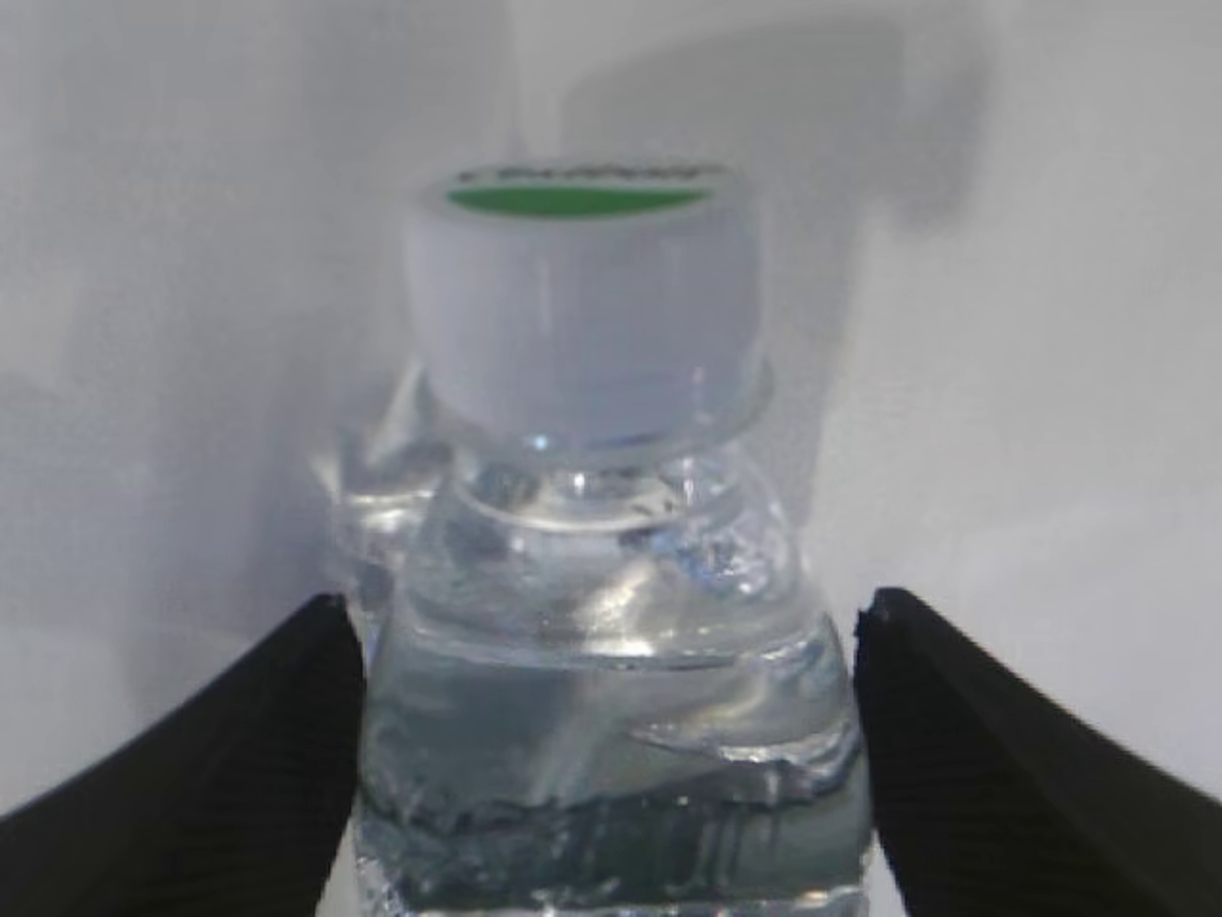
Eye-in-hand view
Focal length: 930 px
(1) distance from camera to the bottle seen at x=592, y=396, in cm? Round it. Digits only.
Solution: 12
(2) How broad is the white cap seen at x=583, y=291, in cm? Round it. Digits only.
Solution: 4
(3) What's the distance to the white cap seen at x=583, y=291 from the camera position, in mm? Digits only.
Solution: 114
